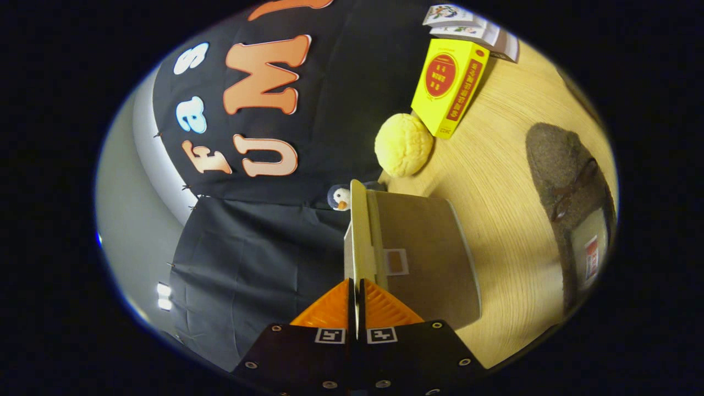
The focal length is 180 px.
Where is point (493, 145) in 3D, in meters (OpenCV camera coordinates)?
(0.217, -0.109, 0.211)

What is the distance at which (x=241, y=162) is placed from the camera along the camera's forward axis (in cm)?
73.9

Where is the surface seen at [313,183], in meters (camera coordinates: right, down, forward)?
(-0.225, -0.128, 0.909)

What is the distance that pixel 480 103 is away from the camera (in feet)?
0.73

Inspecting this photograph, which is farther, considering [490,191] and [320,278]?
[320,278]

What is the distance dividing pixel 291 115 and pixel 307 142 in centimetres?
15.2

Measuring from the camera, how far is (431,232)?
24.1 centimetres

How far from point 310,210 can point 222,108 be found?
0.84 meters

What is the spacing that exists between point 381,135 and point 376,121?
0.840 feet

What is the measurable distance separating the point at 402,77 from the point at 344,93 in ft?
0.66

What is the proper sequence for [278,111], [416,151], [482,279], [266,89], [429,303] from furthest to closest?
[278,111], [266,89], [416,151], [482,279], [429,303]

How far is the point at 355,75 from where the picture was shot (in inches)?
16.60

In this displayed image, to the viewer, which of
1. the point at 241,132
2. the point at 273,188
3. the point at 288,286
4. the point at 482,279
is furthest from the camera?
the point at 273,188

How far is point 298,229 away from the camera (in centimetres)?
103.7

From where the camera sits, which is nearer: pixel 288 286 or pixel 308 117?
pixel 308 117

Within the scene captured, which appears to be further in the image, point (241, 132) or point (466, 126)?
point (241, 132)

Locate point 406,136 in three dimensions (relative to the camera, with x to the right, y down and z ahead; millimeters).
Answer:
(102, -163, 337)

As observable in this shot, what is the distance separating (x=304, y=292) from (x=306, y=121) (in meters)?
0.93

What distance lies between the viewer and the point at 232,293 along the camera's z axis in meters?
0.71

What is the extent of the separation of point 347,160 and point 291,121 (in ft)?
1.03

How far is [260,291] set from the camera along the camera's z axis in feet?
2.54

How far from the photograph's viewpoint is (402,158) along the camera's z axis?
0.37 metres

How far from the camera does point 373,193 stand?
0.26 m
